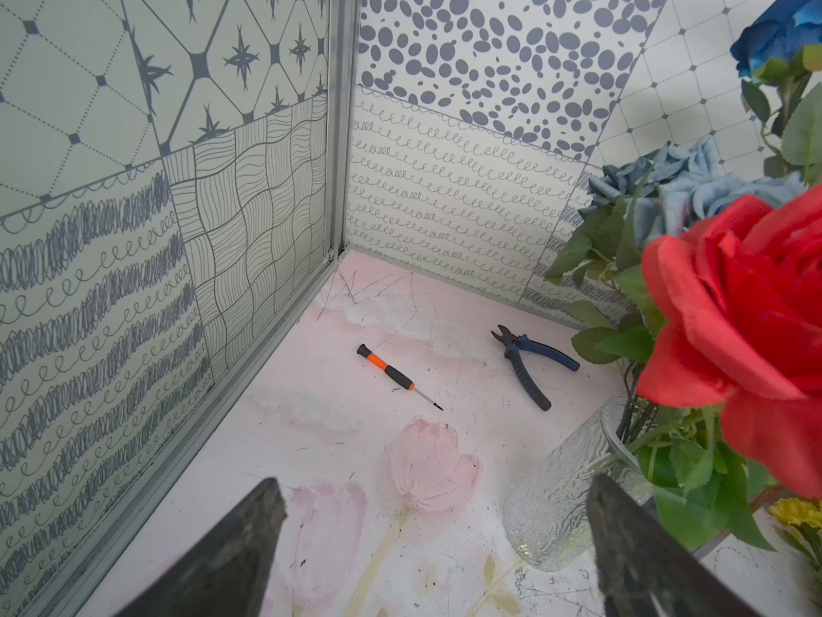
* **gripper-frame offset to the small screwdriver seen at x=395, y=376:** 5.4 cm to the left, 21.7 cm down, 32.1 cm forward
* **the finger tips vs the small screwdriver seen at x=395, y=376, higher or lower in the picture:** lower
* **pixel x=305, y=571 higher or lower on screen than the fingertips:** lower
